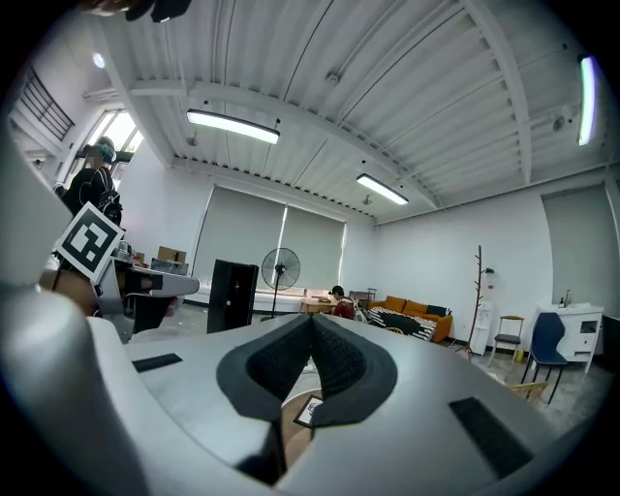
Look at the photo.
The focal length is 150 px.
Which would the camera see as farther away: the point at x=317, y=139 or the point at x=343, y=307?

point at x=343, y=307

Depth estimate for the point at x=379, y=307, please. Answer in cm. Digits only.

300

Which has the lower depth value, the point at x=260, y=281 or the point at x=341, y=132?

point at x=341, y=132

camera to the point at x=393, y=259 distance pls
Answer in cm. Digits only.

340

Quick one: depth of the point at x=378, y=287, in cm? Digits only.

361

